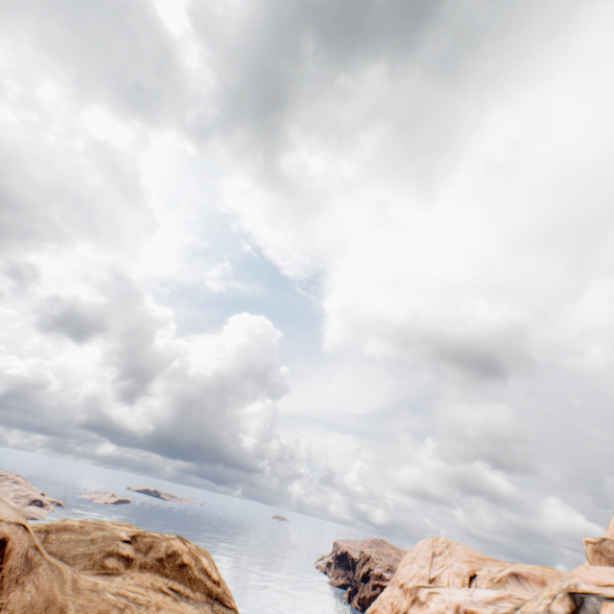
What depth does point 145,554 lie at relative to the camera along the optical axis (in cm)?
790

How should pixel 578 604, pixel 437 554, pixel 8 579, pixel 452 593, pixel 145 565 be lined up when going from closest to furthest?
1. pixel 8 579
2. pixel 145 565
3. pixel 578 604
4. pixel 452 593
5. pixel 437 554

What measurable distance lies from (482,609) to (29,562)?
26.7 m

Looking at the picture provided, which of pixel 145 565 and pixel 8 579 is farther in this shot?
pixel 145 565

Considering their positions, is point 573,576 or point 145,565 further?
point 573,576

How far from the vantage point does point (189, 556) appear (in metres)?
8.31

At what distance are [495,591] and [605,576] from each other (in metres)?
8.36

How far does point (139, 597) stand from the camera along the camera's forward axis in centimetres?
588

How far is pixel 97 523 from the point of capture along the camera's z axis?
8.94 metres

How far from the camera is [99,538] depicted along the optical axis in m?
7.96

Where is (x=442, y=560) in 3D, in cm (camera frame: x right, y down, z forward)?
(2298, 4296, 5197)

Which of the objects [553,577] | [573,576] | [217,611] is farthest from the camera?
[553,577]

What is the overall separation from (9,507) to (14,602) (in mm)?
2451

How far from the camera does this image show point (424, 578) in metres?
51.8

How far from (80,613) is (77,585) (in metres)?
1.07

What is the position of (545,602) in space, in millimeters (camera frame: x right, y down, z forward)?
(12194, 15139, 15703)

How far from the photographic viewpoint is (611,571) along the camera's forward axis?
53.5 ft

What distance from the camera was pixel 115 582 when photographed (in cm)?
632

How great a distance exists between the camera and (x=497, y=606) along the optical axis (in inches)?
781

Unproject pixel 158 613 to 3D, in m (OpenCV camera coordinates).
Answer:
(-2.63, 5.43, 5.44)

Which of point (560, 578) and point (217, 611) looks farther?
point (560, 578)

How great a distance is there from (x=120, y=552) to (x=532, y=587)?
46.8m

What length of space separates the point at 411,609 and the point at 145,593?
27556 mm
